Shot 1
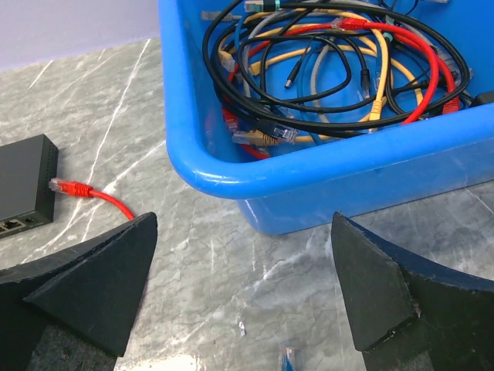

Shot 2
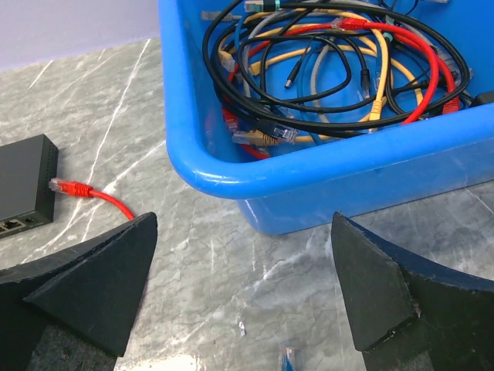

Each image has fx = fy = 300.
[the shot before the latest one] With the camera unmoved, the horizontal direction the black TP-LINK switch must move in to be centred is right.
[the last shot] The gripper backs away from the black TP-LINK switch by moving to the right.
